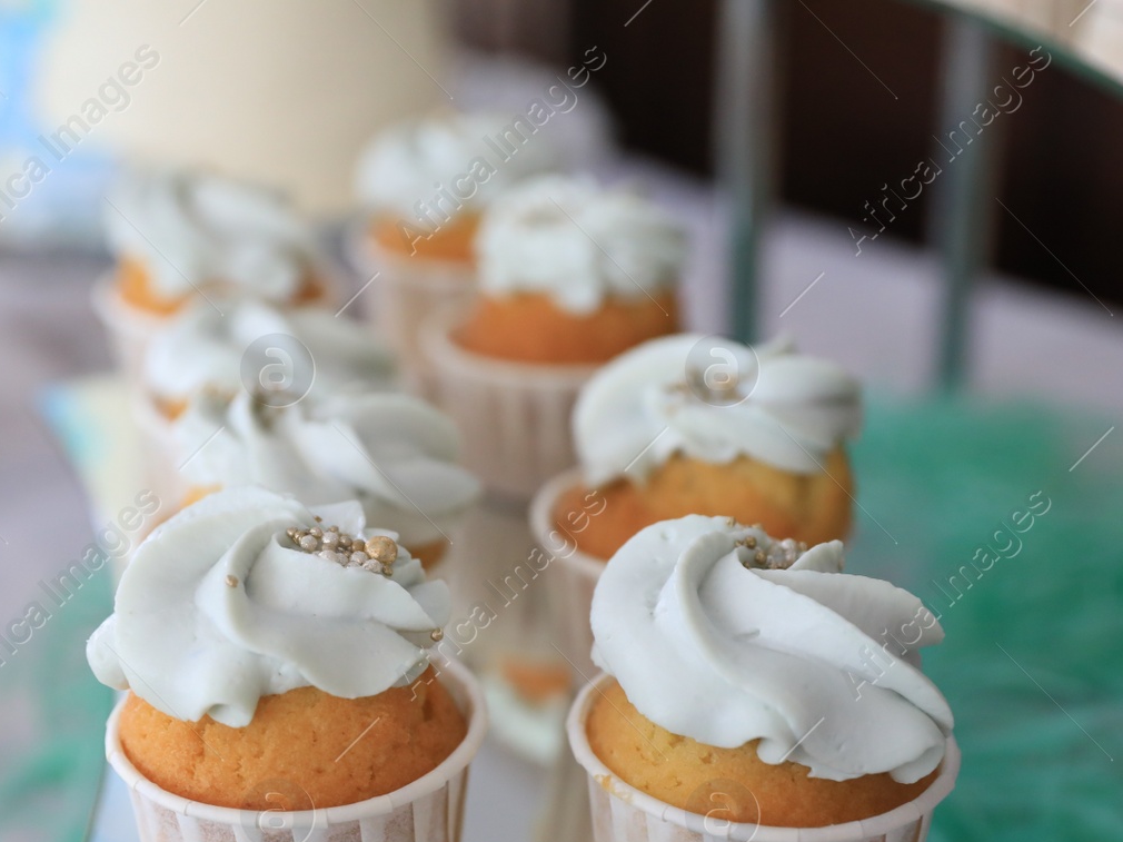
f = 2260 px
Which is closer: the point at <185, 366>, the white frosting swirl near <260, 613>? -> white frosting swirl near <260, 613>
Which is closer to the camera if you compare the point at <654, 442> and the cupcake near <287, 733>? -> cupcake near <287, 733>
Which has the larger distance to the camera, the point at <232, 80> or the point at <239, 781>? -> point at <232, 80>
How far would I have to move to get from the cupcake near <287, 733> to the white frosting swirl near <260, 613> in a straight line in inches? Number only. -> 0.8
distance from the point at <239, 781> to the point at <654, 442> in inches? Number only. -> 4.7
